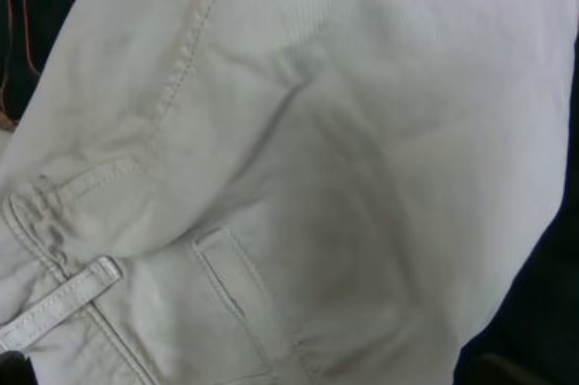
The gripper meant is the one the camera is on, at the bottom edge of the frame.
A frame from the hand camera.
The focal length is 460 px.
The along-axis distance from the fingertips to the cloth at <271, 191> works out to 13.1 cm.
